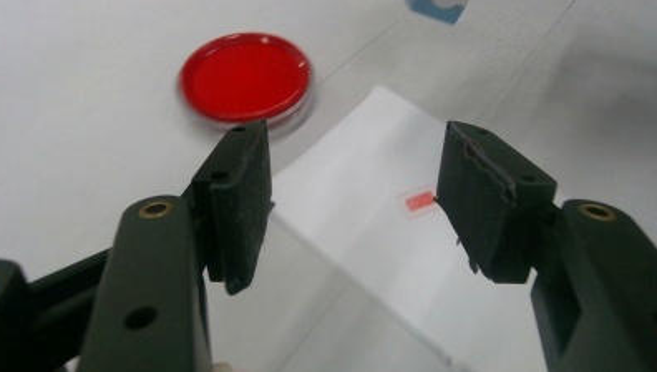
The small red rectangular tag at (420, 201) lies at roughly 0.18 meters from the camera.
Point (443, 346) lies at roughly 0.14 meters from the camera.
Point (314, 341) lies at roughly 0.14 meters from the camera.
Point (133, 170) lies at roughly 0.19 meters from the camera.
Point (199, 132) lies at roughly 0.20 meters from the camera.
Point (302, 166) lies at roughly 0.19 meters from the camera.
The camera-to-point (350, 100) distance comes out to 0.22 meters.
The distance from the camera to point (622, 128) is 0.21 meters.
